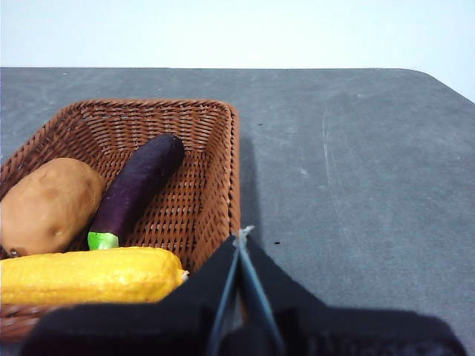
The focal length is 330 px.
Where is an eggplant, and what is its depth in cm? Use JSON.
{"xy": [137, 189], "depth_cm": 29.2}
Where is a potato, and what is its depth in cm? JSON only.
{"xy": [48, 204], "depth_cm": 23.0}
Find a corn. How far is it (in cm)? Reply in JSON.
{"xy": [90, 275], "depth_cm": 20.0}
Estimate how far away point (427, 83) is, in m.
0.652
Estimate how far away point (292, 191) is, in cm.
35.4
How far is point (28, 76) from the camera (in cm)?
64.8
